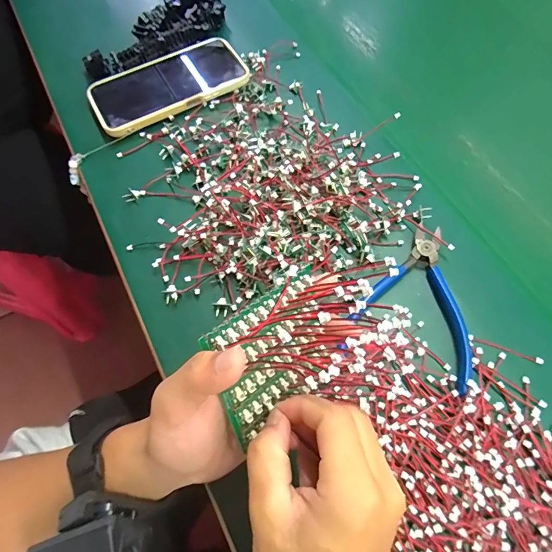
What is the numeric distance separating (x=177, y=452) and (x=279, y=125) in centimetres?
33.4

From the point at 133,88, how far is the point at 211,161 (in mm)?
133

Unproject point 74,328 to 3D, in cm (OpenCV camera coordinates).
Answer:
(-54.6, 14.3, 106.4)

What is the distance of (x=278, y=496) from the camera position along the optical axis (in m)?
0.196

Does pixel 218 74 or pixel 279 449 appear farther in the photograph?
pixel 218 74

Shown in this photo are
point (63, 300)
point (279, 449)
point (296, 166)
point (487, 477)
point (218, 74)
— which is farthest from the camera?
point (63, 300)

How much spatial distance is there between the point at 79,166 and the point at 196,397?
1.042ft

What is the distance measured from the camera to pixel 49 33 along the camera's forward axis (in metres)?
0.556

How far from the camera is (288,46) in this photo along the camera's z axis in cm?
46.7

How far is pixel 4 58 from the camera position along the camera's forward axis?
59.1cm

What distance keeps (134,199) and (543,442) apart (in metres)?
0.395

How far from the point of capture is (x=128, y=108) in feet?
1.347

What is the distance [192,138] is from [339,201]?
170 millimetres

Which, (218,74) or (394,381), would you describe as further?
(218,74)

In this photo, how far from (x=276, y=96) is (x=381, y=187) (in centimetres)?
16.1

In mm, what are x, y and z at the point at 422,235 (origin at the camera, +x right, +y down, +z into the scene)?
(129, -36, 348)

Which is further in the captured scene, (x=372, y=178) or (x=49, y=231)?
(x=49, y=231)

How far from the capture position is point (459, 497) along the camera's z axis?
0.267 meters

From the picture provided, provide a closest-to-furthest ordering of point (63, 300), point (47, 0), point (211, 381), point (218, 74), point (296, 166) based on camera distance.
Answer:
point (211, 381) < point (296, 166) < point (218, 74) < point (47, 0) < point (63, 300)

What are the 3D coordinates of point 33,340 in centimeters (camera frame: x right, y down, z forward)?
(-70.1, 18.7, 113.4)

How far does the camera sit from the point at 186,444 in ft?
0.680

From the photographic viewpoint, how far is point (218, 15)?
18.65 inches

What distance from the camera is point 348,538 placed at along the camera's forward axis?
17.2 cm
